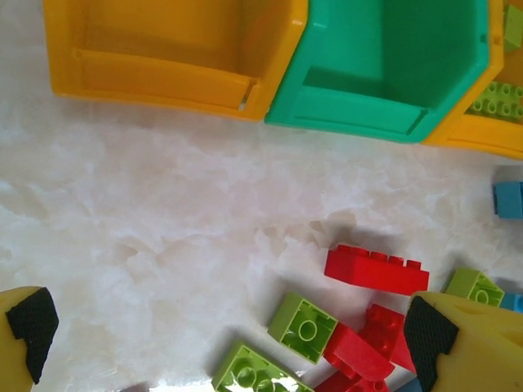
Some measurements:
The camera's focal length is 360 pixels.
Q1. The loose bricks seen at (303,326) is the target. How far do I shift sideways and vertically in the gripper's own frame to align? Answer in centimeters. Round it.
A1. Right by 5 cm, then down by 12 cm.

